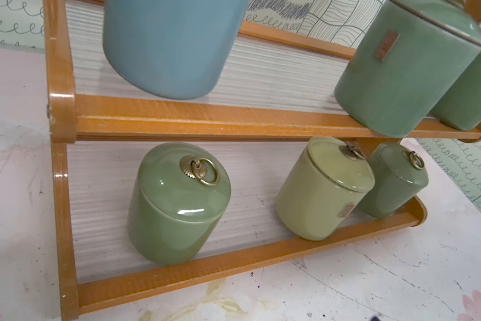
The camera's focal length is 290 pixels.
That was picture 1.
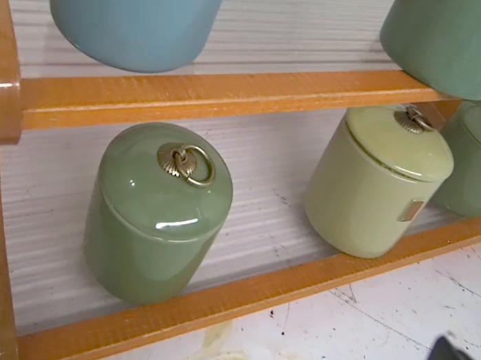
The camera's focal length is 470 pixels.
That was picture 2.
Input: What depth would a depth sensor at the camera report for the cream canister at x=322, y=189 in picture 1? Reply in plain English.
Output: Measured from the camera, the cream canister at x=322, y=189 in picture 1 is 0.293 m away.
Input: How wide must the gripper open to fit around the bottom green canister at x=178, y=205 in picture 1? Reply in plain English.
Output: From the image, the width of the bottom green canister at x=178, y=205 in picture 1 is estimated at 0.068 m.
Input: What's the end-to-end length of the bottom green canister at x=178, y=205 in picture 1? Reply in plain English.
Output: The longest measurement of the bottom green canister at x=178, y=205 in picture 1 is around 0.098 m.
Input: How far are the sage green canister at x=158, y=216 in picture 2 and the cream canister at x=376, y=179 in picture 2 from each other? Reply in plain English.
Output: The distance from the sage green canister at x=158, y=216 in picture 2 to the cream canister at x=376, y=179 in picture 2 is 0.156 m.
